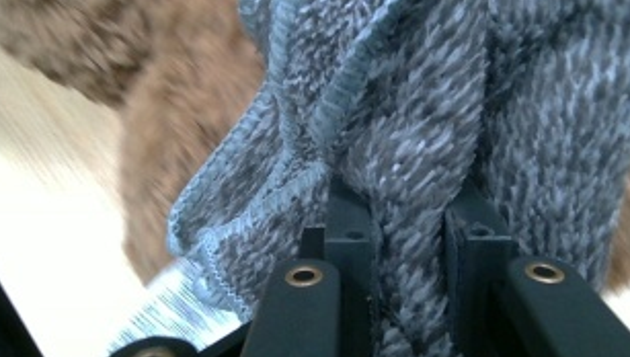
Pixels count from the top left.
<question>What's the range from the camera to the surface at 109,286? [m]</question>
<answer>0.205 m</answer>
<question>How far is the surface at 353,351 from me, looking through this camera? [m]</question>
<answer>0.077 m</answer>
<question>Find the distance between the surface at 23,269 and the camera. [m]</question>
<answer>0.212 m</answer>
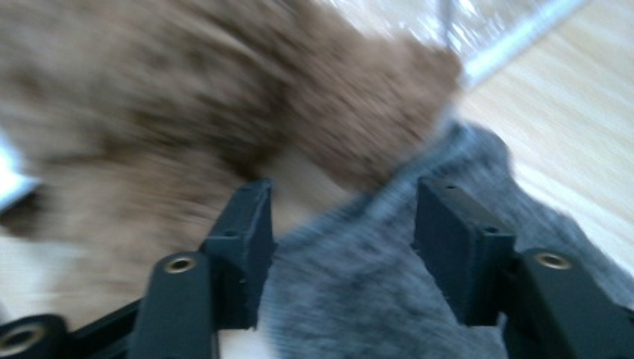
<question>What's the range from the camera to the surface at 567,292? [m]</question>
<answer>0.057 m</answer>
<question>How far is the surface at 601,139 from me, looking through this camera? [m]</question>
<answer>0.191 m</answer>
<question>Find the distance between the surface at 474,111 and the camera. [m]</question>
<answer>0.203 m</answer>
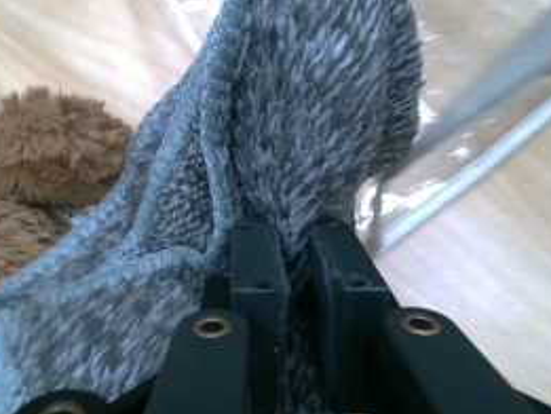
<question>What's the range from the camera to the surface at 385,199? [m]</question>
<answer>0.266 m</answer>
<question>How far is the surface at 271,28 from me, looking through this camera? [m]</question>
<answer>0.098 m</answer>
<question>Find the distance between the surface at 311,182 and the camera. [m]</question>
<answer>0.107 m</answer>
